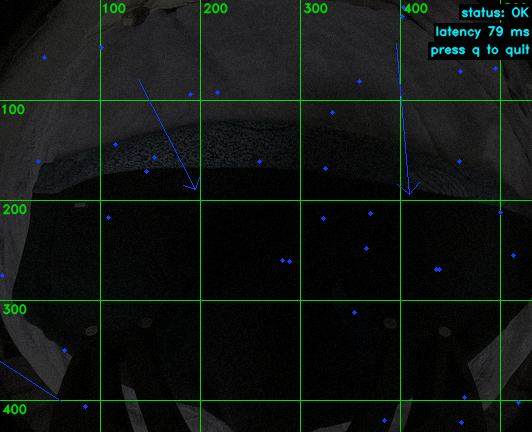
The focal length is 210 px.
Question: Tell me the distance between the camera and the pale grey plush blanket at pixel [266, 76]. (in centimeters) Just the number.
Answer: 14.9

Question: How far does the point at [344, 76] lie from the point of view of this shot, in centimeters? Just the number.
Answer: 14.8

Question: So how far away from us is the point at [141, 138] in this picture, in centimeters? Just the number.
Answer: 12.9

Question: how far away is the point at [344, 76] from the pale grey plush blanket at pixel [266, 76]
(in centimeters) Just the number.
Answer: 7.6

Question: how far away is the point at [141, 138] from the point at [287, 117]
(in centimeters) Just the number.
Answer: 11.6

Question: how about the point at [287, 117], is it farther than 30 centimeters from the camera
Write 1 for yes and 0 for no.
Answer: 0

